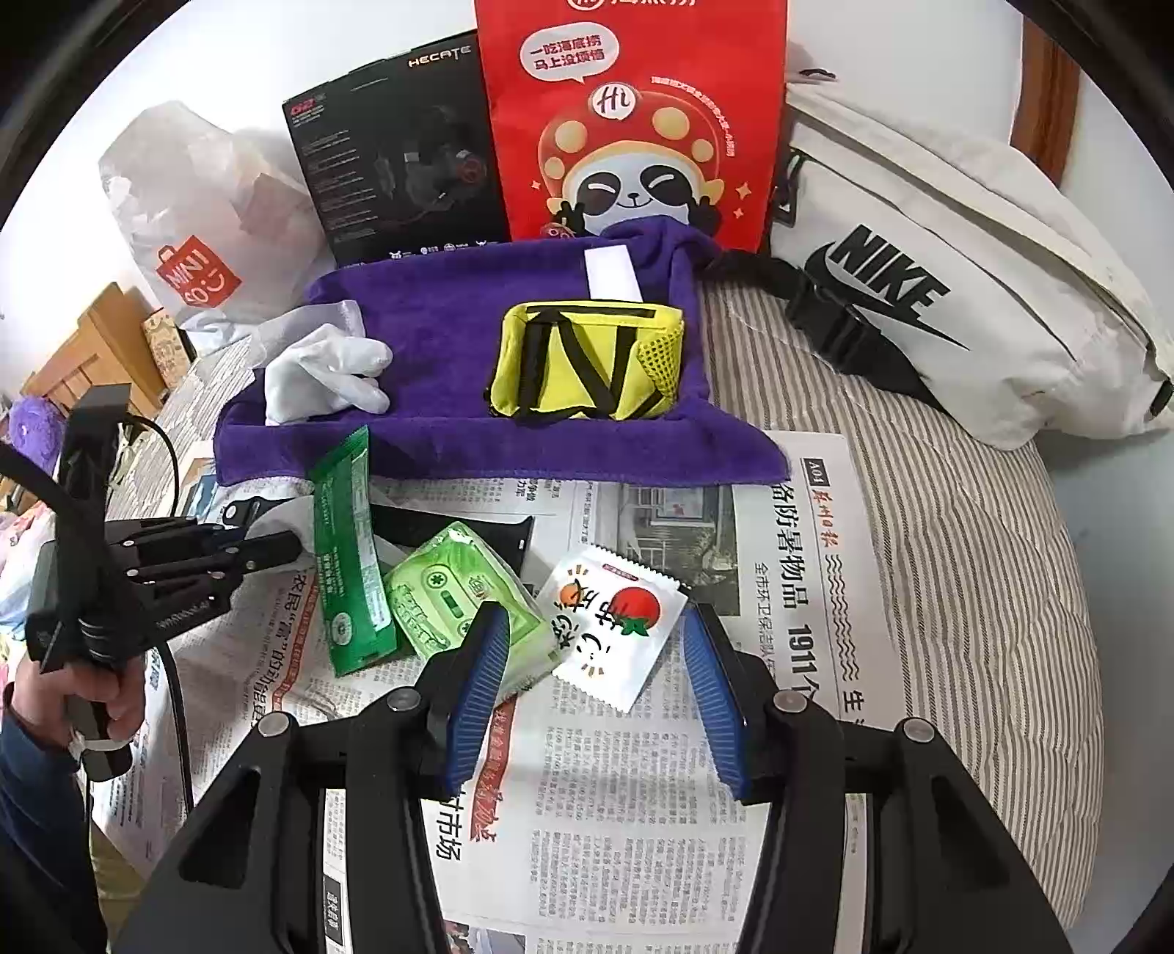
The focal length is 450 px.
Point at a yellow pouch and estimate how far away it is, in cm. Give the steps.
Position in the image: (569, 359)
Opposite edges: (497, 361), (681, 361)
Apparent size = 681 - 497 = 184 px
True size: about 9.9 cm
Depth = focal length * true size / apparent size = 450 * 9.9 / 184 = 24.2 cm
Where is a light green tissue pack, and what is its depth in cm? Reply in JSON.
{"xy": [438, 588], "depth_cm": 19.0}
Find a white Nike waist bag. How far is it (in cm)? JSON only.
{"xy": [943, 240], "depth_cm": 19.2}
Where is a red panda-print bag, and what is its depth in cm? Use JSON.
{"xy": [625, 111], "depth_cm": 25.0}
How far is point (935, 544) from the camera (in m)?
0.209
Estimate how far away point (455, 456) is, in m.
0.239
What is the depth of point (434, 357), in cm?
31.0
